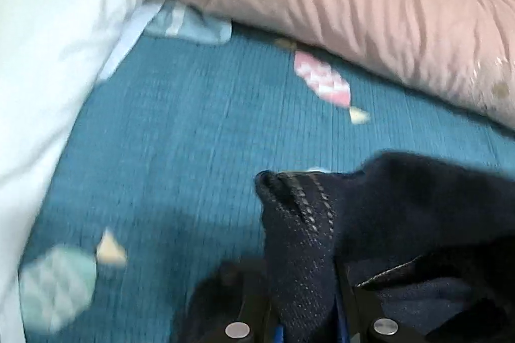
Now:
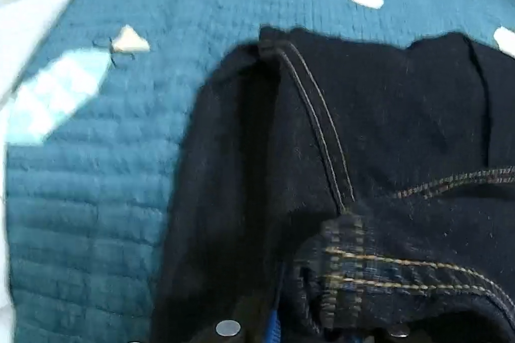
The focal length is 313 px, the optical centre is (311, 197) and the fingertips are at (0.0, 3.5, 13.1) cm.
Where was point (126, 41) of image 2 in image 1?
[107, 250]
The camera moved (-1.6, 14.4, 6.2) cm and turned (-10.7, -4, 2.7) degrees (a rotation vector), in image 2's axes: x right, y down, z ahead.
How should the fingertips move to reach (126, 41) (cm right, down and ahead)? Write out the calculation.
In image 1: (107, 250)
Lens distortion: too large to triangulate
Estimated depth ≈ 20.9 cm
Right of the camera ≈ -15.9 cm
Down from the camera ≈ -13.4 cm
From the fingertips = (right, down, depth) − fingertips = (-15.9, -13.4, 20.9) − (0.0, 3.5, 13.1) = (-15.9, -16.9, 7.8) cm
Would closing now pinch that exact spot? no
